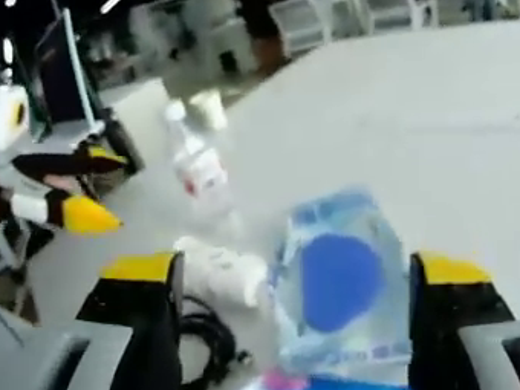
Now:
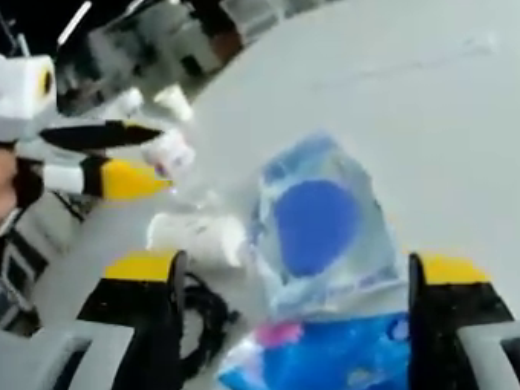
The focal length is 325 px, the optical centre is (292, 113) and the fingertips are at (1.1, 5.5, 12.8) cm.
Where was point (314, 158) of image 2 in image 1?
[349, 211]
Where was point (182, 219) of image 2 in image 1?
[207, 249]
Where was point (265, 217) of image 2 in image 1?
[289, 261]
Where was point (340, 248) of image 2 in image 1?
[360, 311]
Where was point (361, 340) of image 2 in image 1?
out of view
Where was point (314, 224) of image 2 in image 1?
[338, 279]
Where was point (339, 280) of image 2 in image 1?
[354, 344]
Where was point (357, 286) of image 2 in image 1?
[370, 355]
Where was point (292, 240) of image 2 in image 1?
[314, 292]
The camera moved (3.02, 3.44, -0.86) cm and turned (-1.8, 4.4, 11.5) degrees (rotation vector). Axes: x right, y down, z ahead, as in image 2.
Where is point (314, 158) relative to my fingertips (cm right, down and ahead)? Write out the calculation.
In image 1: (349, 211)
Lens distortion: too large to triangulate
Depth ≈ 35.9 cm
Right of the camera = (x - centre x) × depth / focal length = (314 - 292) × 35.9 / 325 = 2.4 cm
Down from the camera = (y - centre y) × depth / focal length = (158 - 113) × 35.9 / 325 = 5.0 cm
Offset = (right, down, depth) - fingertips = (2.4, 5.0, 35.9) - (1.1, 5.5, 12.8) = (1.3, -0.5, 23.1) cm
Between the fingers? no
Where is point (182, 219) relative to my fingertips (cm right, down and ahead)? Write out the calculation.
In image 1: (207, 249)
Lens distortion: too large to triangulate
Depth ≈ 28.9 cm
Right of the camera ≈ -10.6 cm
Down from the camera ≈ 10.3 cm
Offset = (right, down, depth) - fingertips = (-10.6, 10.3, 28.9) - (1.1, 5.5, 12.8) = (-11.7, 4.8, 16.1) cm
Between the fingers? no
